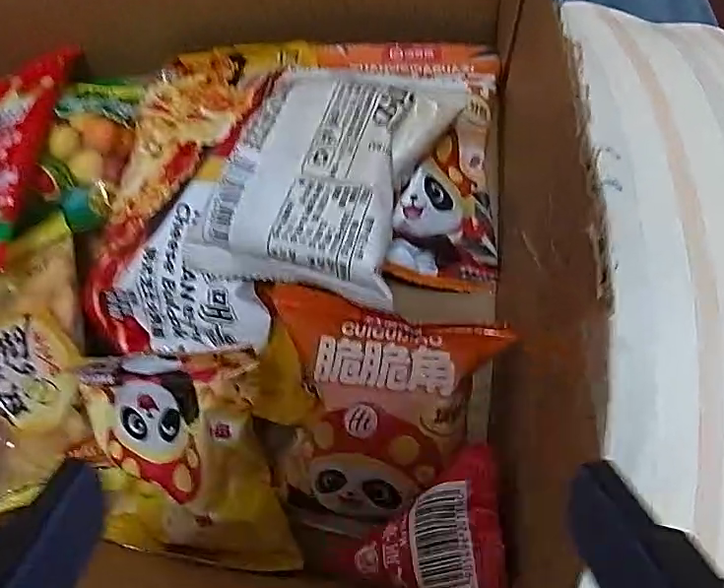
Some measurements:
### How much distance separates the camera from the yellow panda packet, in meters?
approximately 0.198m

### Give the depth of the surface at column 337, row 38 relative to the camera. (in meters)
approximately 0.267m

### Where in the image do you see a barcode, and how far from the camera (in meters)?
column 438, row 539, 0.174m

### Between the surface at column 503, row 468 and the orange panda packet @ column 389, row 406, how far is it, in meters?
approximately 0.046m

